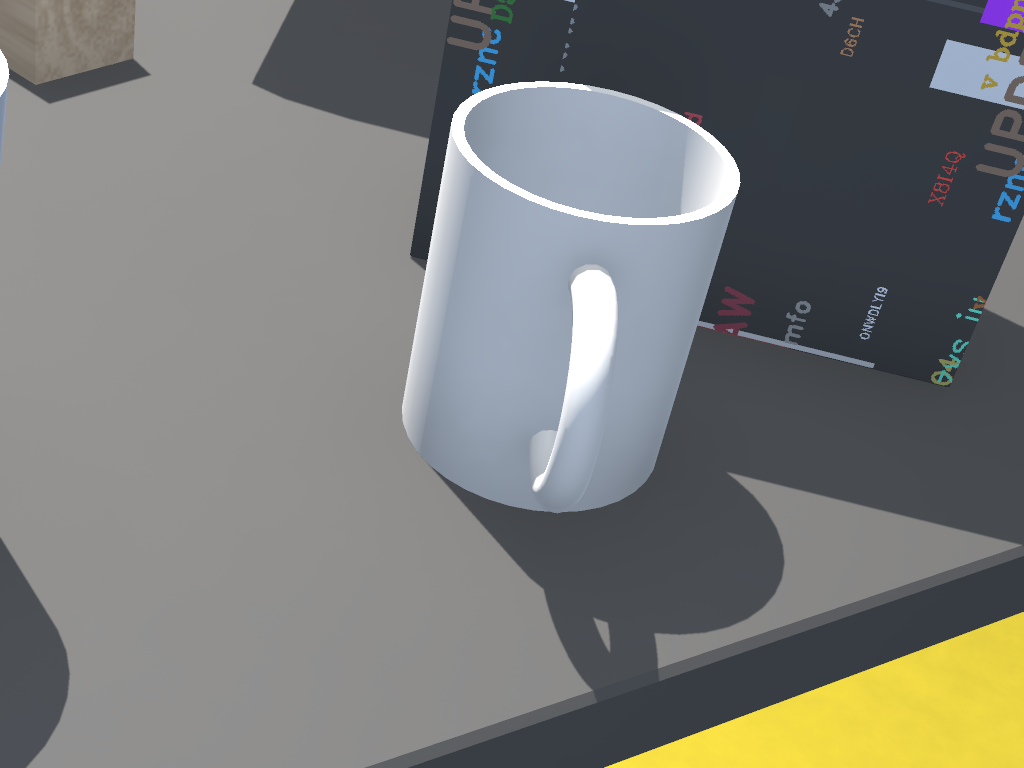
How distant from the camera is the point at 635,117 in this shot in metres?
0.39

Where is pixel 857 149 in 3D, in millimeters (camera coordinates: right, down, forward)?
(97, -66, 425)

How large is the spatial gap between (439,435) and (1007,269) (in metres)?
0.25

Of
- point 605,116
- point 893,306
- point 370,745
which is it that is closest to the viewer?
point 370,745

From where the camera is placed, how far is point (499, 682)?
332 mm

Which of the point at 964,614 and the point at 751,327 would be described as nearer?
the point at 964,614

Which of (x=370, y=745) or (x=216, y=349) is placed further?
(x=216, y=349)

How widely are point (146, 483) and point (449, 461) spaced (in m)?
0.07

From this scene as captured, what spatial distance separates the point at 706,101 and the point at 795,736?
1190 millimetres

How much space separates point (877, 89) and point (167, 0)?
0.30 metres

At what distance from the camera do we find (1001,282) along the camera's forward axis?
52.5 cm

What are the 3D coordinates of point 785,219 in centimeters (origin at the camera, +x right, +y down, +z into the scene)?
(7.9, -4.8, 44.0)

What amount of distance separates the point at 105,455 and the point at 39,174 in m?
0.14

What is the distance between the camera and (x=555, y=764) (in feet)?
1.12

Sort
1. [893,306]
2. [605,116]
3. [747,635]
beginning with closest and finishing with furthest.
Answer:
1. [747,635]
2. [605,116]
3. [893,306]

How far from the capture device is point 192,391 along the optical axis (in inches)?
15.55

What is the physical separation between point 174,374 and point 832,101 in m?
0.19

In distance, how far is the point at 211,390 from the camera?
397 mm

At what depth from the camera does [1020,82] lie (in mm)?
407

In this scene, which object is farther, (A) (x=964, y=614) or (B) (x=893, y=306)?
(B) (x=893, y=306)

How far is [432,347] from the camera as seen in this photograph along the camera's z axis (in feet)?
1.23

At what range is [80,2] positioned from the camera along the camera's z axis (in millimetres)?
512

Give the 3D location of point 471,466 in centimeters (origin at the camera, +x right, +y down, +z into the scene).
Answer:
(-1.0, 2.1, 37.8)
